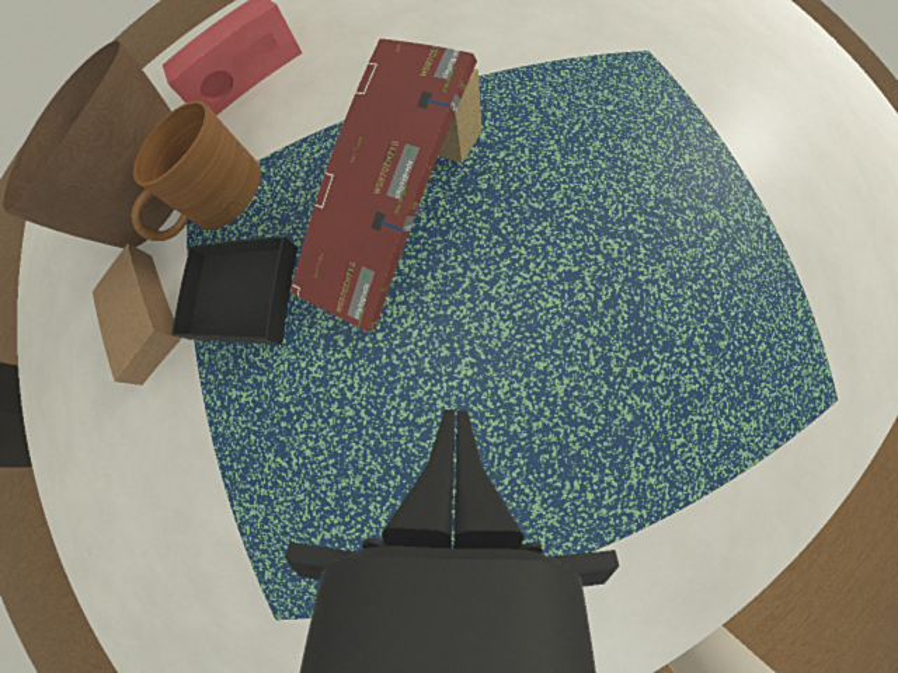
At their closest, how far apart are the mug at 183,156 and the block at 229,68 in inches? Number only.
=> 3.5
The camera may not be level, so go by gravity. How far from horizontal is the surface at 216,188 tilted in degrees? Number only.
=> 90
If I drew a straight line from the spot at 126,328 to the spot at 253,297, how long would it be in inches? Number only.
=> 5.2
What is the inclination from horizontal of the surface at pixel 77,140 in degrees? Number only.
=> 87
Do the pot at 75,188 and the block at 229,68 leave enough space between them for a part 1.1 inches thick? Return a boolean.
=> false
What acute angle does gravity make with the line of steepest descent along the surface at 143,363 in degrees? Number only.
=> 0
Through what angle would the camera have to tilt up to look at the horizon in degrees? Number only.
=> 78
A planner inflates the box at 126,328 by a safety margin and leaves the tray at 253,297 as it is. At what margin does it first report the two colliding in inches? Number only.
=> 0.4
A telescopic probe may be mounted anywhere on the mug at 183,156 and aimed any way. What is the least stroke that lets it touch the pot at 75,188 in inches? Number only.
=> 0.3
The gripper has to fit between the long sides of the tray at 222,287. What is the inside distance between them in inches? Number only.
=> 3.0
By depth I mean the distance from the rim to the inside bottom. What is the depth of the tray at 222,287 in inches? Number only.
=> 0.8
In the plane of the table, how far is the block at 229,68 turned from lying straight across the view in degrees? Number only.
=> 37
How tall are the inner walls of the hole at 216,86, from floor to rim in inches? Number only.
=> 0.5
